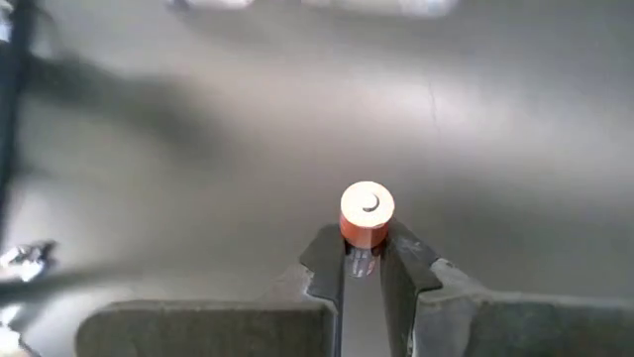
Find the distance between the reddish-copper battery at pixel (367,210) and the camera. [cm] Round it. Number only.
9
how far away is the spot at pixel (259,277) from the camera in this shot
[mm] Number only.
281
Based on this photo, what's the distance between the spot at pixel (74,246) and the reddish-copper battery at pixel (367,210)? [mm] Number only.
424
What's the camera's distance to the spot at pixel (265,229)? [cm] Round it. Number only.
28
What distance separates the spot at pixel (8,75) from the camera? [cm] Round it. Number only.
43
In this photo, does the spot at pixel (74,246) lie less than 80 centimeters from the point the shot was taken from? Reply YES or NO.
YES
